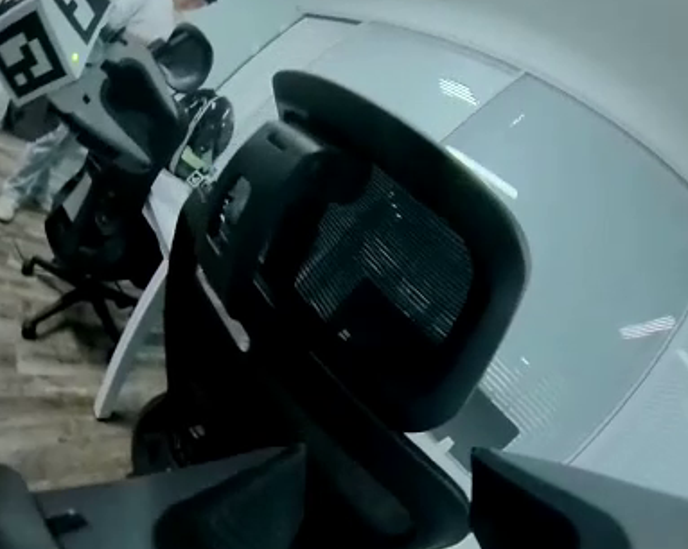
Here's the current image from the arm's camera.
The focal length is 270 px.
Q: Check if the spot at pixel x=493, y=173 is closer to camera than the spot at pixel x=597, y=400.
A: no
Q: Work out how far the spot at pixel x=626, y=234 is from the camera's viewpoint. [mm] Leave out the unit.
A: 758
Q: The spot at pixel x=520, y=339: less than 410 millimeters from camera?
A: no
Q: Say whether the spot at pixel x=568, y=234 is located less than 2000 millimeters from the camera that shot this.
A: yes
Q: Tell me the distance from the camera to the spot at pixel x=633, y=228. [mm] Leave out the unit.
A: 750
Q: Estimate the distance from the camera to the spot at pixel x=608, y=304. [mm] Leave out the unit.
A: 724
